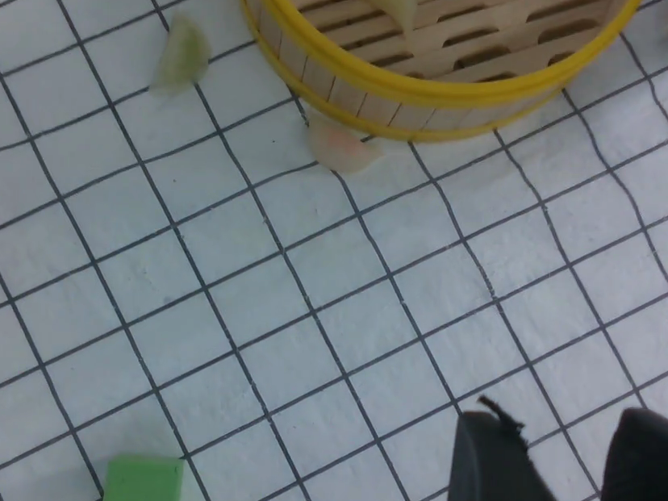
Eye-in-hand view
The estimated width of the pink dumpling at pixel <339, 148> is 0.025 meters.
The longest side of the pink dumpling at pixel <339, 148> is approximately 0.041 meters.
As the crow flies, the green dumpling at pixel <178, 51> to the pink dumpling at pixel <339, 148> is 0.108 meters.
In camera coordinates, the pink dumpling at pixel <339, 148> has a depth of 0.414 meters.
